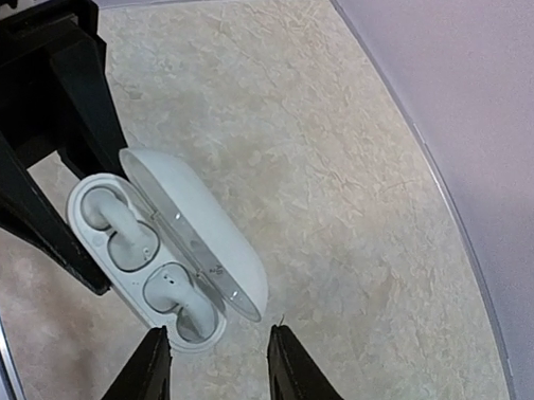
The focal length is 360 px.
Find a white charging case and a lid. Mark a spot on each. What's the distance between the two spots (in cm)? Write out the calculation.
White charging case: pixel (164, 195), depth: about 9.9 cm
Lid: pixel (185, 206), depth: about 9.8 cm
Offset in the image plane: about 0.7 cm
Depth offset = 9.9 - 9.8 = 0.1 cm
Straight-line distance = sqrt(offset in the image plane^2 + depth offset^2) = sqrt(0.7^2 + 0.1^2) = 0.7 cm
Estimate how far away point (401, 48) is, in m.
0.622
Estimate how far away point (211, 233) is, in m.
0.097
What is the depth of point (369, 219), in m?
0.503
